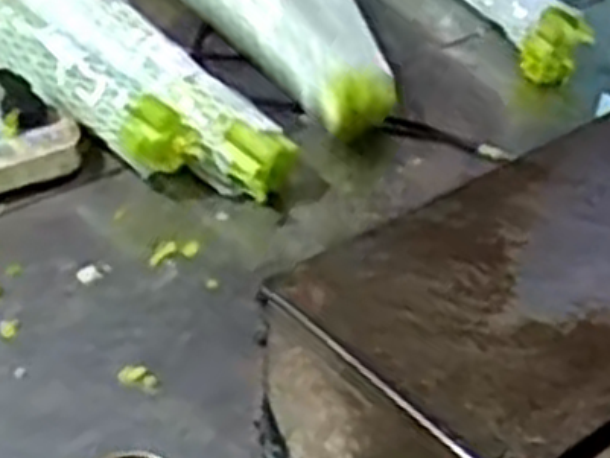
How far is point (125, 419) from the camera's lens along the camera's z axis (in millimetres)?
741

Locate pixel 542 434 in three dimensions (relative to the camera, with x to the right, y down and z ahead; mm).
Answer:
(108, 94, 531)

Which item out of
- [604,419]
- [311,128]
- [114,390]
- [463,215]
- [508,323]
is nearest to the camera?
[604,419]

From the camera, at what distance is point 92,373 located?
771mm

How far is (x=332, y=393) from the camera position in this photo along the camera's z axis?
582mm

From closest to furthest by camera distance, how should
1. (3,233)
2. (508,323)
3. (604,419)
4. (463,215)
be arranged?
(604,419) → (508,323) → (463,215) → (3,233)

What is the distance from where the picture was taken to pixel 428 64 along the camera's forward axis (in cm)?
110.0

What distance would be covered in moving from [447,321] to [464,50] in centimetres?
55.1

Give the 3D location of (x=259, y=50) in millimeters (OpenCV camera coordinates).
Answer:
(-37, -144, 969)

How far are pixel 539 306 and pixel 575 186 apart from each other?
0.351 feet

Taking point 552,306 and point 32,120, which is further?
point 32,120

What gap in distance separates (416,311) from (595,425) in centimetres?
11.6

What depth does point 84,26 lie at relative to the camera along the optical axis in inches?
39.91

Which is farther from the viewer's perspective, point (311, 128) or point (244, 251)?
point (311, 128)

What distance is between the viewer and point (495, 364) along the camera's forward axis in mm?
565

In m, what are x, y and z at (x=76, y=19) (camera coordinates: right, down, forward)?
(-0.194, -0.178, 1.022)

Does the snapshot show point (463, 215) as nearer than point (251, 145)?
Yes

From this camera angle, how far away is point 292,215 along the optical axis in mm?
915

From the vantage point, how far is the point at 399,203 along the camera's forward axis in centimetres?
93.4

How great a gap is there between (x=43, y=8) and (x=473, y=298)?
1.912 feet

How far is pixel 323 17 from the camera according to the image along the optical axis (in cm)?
101.9

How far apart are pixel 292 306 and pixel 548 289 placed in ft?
0.44

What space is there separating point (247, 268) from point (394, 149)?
180 mm
